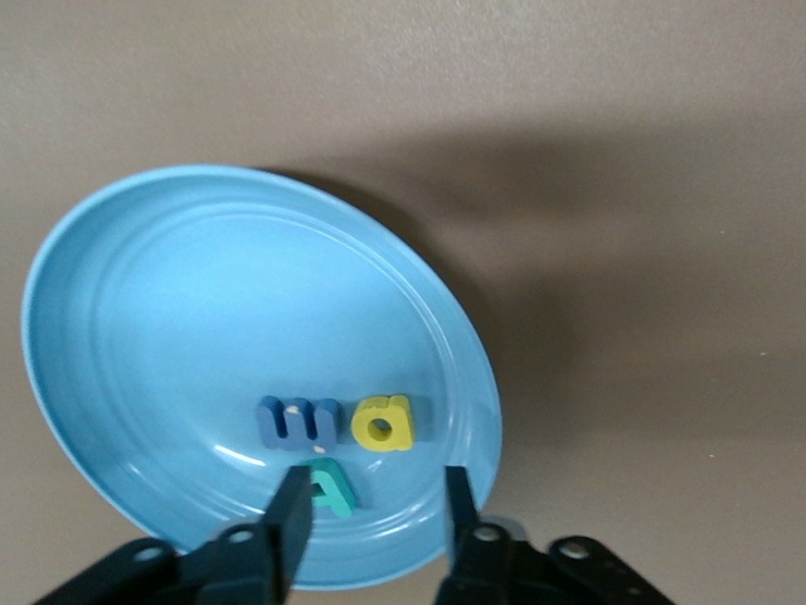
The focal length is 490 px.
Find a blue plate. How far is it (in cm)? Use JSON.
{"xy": [197, 290], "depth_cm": 19.9}
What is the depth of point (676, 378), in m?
0.18
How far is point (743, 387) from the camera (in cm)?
18.1
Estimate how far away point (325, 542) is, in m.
0.23
